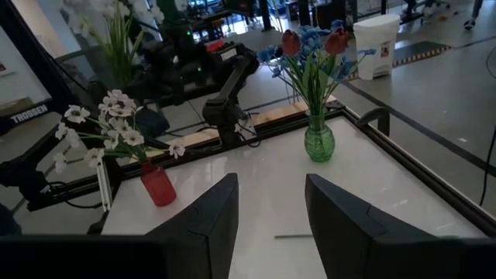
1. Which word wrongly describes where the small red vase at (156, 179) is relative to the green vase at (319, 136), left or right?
Right
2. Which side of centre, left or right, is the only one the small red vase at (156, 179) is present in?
Left
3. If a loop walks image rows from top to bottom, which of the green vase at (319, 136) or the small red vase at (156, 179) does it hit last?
The small red vase
